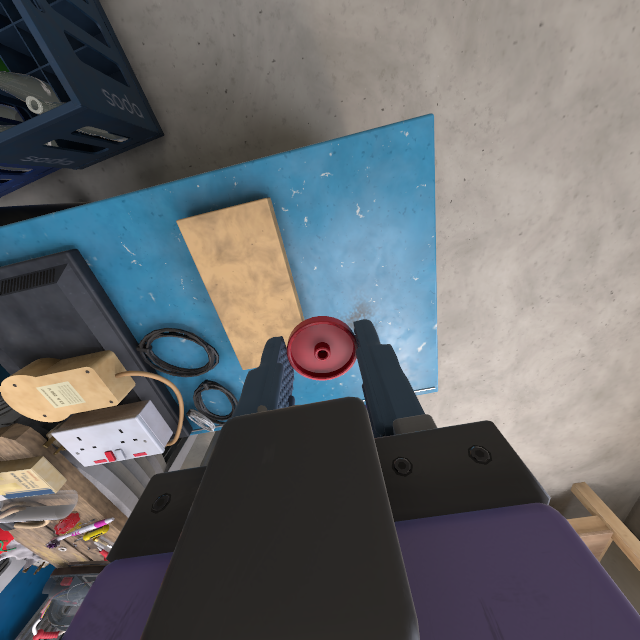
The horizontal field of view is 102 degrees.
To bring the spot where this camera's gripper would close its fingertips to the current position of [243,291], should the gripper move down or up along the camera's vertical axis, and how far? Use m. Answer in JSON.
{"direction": "up", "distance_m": 0.056}

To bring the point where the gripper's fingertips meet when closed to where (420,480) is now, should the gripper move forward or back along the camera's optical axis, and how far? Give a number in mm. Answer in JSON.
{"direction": "back", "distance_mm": 100}

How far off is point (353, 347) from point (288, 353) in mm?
39

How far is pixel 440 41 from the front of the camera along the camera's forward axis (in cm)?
66.5

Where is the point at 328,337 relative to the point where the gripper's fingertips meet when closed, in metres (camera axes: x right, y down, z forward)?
(0.004, -0.007, -0.005)

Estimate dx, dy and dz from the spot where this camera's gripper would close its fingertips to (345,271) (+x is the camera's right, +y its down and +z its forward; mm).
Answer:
(35, -87, 214)

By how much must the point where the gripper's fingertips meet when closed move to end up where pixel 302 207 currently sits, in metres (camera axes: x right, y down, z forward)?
(-0.024, -0.162, 0.174)

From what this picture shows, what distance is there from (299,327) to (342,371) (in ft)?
0.131

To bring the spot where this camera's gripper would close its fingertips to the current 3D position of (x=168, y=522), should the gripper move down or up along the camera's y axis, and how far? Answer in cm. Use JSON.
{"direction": "down", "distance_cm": 3.1}

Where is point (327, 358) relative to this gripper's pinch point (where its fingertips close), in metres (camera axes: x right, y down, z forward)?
(0.003, 0.006, -0.007)

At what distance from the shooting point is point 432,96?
2.345 ft

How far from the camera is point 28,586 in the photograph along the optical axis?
29.50 inches

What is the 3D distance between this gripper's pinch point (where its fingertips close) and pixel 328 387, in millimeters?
329

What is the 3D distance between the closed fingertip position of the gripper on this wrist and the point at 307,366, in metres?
0.016

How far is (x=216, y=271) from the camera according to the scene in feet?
1.105

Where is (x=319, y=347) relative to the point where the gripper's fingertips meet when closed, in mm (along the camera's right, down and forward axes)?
(-2, -1, -9)

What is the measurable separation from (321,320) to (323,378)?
0.131ft

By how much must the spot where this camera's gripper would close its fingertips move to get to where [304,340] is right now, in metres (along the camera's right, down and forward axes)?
(-0.011, -0.005, -0.005)

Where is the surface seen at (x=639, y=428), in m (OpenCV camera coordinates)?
(1.672, 0.568, 1.349)

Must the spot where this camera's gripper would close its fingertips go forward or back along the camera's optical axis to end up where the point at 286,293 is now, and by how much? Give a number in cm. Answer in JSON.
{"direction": "forward", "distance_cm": 19.5}
